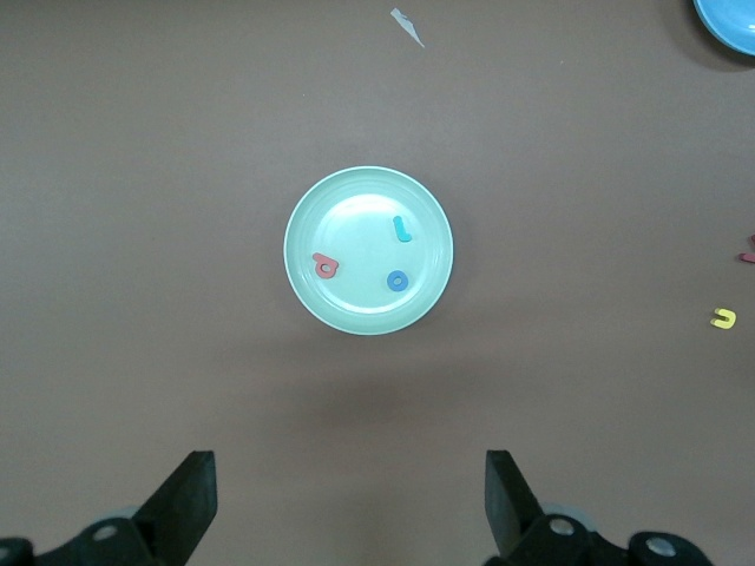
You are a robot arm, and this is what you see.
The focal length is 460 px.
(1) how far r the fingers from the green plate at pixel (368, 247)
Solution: 0.403 m
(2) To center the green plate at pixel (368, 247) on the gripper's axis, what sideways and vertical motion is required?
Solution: left: 0.006 m; up: 0.077 m
